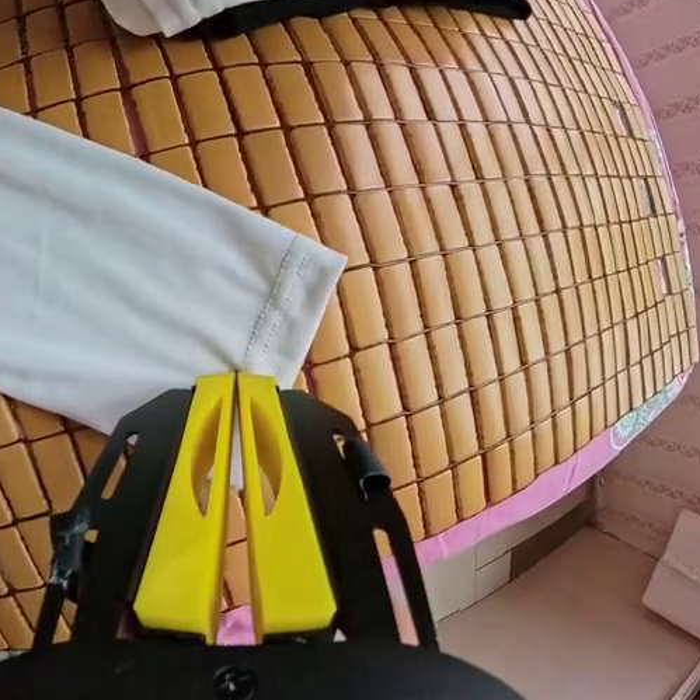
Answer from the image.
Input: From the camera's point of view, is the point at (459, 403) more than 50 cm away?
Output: nope
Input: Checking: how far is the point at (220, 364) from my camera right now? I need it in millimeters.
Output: Close to 167 mm.
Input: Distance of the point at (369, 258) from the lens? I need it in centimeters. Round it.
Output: Estimated at 20 cm.
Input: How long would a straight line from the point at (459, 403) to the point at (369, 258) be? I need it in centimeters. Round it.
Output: Looks like 10 cm.
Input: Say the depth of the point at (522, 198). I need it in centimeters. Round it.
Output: Its depth is about 24 cm.
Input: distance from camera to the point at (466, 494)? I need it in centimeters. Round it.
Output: About 23 cm.
